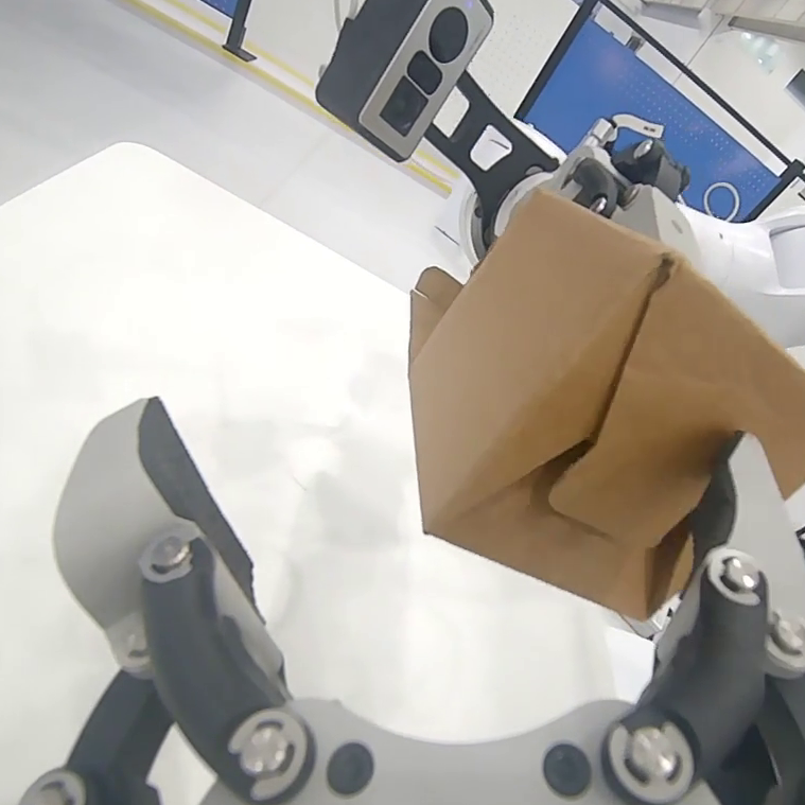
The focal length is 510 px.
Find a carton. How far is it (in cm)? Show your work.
Position in the image: (602, 396)
Endpoints: (465, 549), (710, 283)
Size in the image = sqrt((710 - 465)^2 + (549 - 283)^2) = 362 px
Actual size ≈ 8.0 cm
Depth = focal length * actual size / size in the image = 510 * 8.0 / 362 = 11.3 cm
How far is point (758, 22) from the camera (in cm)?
459.2
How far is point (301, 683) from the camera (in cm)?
28.9
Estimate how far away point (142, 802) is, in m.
0.07
